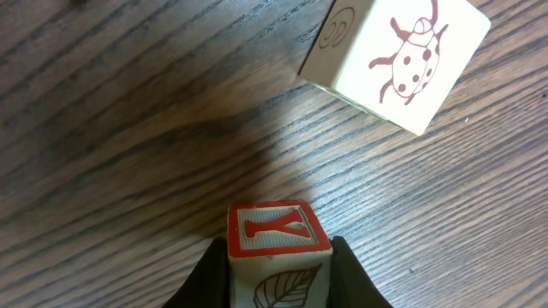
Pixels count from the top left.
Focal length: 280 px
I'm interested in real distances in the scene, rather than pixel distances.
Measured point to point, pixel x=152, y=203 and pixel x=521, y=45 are 5.6 in apart.
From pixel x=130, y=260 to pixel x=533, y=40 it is 6.6 in.
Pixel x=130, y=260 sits 4.0 in from the camera.
